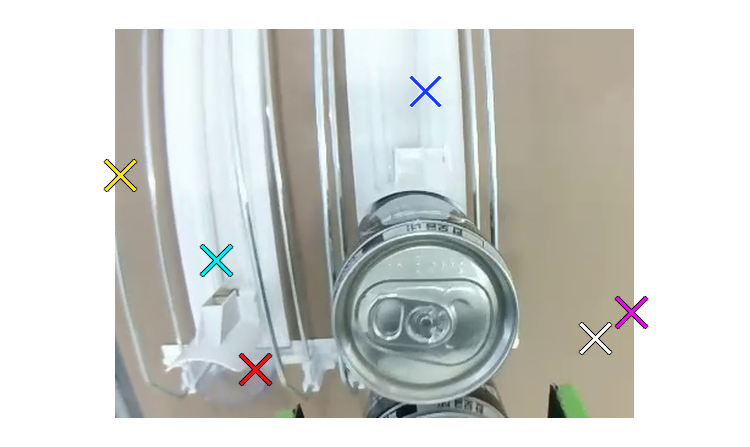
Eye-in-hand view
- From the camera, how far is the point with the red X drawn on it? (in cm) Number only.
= 29.1
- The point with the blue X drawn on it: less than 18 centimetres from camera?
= no
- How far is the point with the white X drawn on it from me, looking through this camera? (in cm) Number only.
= 27.8
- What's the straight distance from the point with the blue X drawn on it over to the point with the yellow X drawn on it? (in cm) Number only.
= 20.7
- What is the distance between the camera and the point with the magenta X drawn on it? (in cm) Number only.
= 27.3
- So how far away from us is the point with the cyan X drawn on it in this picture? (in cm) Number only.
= 27.2
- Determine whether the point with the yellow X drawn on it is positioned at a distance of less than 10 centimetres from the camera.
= no
